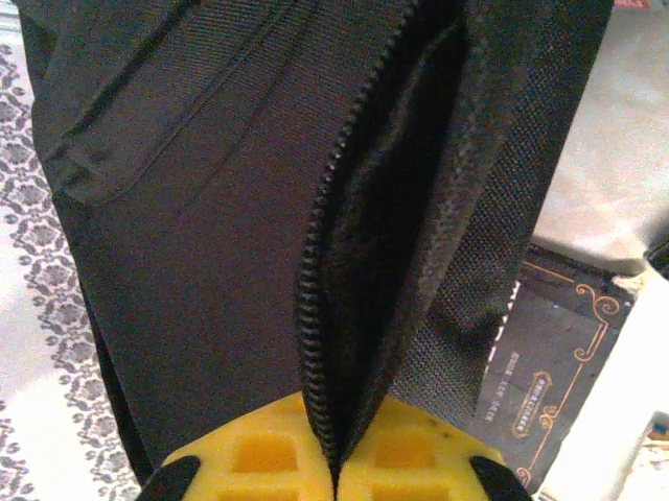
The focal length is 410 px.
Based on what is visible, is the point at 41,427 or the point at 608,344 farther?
the point at 41,427

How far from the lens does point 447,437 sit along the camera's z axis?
0.068 meters

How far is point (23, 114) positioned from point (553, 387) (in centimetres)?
72.9

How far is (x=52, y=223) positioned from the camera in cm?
59.7

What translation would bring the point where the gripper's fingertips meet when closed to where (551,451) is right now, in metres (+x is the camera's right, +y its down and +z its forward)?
(0.104, 0.059, 0.102)

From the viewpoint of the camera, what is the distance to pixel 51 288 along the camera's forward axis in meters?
0.589

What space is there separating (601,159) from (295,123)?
123 mm

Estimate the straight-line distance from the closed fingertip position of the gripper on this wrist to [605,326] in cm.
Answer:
13.6

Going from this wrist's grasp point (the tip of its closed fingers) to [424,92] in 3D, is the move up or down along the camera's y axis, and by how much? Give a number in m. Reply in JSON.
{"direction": "up", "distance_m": 0.063}

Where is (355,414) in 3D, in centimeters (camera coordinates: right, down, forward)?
(0.4, 2.8, 7.2)

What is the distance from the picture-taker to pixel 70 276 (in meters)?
0.606

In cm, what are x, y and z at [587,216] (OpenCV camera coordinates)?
(10.7, -1.6, 17.2)

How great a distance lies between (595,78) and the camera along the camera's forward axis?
15.9cm

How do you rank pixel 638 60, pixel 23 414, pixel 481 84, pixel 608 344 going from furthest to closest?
pixel 23 414
pixel 608 344
pixel 638 60
pixel 481 84

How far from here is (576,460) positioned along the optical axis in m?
0.198

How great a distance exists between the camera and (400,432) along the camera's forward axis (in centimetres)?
7.1

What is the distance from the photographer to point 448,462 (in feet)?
0.202

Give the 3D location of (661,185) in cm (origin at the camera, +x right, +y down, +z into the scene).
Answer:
(12.3, -2.6, 15.3)

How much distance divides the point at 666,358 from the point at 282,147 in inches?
6.86

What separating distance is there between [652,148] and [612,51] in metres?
0.040

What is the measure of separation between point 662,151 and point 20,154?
0.720 m

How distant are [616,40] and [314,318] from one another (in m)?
0.163

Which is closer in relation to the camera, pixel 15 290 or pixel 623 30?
pixel 623 30

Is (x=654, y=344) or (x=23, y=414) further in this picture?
(x=23, y=414)

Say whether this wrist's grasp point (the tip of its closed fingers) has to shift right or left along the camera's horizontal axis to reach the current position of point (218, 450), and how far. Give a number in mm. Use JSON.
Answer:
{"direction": "left", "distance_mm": 19}

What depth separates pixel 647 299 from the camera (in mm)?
163

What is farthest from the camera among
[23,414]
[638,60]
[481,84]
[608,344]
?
[23,414]
